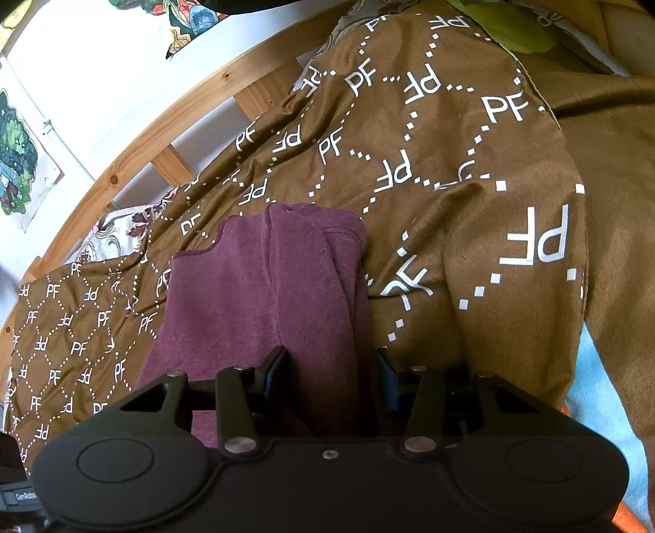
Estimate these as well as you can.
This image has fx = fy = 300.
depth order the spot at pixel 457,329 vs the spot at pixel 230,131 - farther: The spot at pixel 230,131.
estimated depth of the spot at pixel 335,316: 0.13 meters.
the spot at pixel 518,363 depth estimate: 0.10 meters.
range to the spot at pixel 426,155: 0.19 meters.
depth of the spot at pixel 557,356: 0.08 meters.
